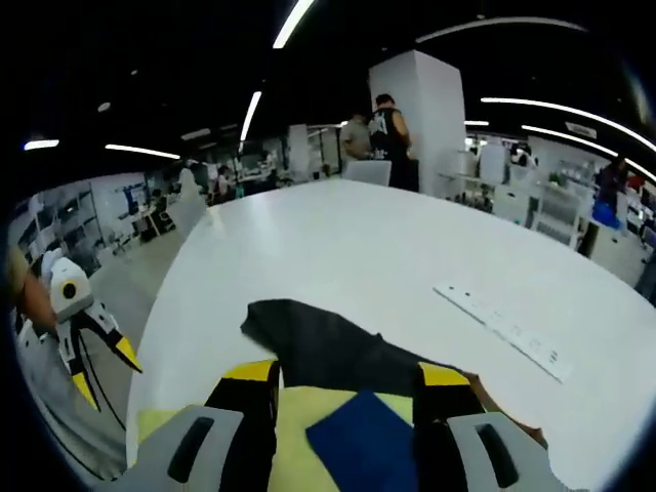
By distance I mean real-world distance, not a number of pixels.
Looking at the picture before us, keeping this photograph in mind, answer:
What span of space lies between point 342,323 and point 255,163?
224.47 inches

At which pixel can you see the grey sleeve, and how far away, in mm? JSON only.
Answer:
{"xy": [318, 343], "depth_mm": 265}

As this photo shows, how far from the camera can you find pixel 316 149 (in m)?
5.13

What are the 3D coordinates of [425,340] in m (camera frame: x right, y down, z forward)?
(0.119, 0.107, 0.266)

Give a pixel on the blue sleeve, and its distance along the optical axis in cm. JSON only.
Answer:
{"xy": [359, 441], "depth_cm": 15.4}

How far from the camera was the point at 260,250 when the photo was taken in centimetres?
57.5

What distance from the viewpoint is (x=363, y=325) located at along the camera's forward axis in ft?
1.01

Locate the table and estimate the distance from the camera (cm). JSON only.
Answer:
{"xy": [359, 246], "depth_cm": 54.2}

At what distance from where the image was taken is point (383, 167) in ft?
5.10

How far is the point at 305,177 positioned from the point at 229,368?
5631 mm

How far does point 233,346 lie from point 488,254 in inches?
22.70

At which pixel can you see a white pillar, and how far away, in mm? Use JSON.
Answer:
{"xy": [425, 113], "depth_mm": 2010}

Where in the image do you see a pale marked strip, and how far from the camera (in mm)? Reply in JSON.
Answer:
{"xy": [502, 326], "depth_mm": 256}

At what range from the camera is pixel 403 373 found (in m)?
0.22

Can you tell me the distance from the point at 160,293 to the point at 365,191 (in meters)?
1.13

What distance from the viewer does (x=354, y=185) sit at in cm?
146.4

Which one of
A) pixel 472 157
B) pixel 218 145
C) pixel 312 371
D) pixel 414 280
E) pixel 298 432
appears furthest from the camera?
pixel 218 145

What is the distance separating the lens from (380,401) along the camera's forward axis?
0.19m

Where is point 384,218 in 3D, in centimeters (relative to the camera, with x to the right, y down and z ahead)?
(16.0, -15.0, 73.1)

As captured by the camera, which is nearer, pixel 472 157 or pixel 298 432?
pixel 298 432

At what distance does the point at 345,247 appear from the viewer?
544 millimetres
